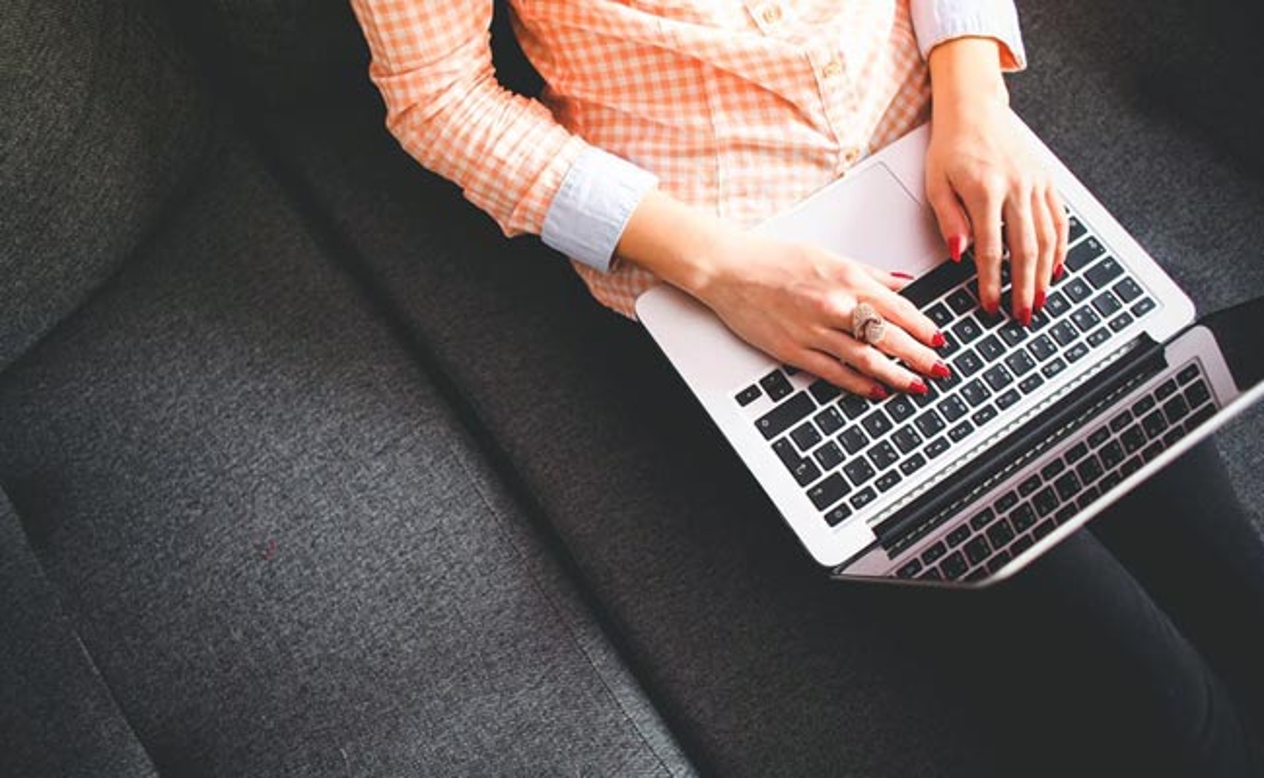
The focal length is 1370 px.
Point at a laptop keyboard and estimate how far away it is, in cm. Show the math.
Location: (957, 403)
Edges: (786, 465), (1132, 279)
Size in pixels = sqrt((1132 - 786)^2 + (465 - 279)^2) = 393 px
Physical size: about 26.0 cm
Depth = focal length * physical size / size in pixels = 1370 * 26.0 / 393 = 90.6 cm
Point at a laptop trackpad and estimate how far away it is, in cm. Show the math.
Location: (866, 222)
Edges: (765, 222), (942, 238)
Size in pixels = sqrt((942 - 765)^2 + (238 - 222)^2) = 178 px
Physical size: about 12.3 cm
Depth = focal length * physical size / size in pixels = 1370 * 12.3 / 178 = 94.7 cm
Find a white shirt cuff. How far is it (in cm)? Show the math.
Location: (594, 207)
Edges: (566, 255), (623, 160)
Size in pixels = sqrt((623 - 566)^2 + (255 - 160)^2) = 111 px
Physical size: about 7.6 cm
Depth = focal length * physical size / size in pixels = 1370 * 7.6 / 111 = 93.8 cm
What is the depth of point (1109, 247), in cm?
93.5
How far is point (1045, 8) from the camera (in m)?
1.12
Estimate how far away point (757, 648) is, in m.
0.97
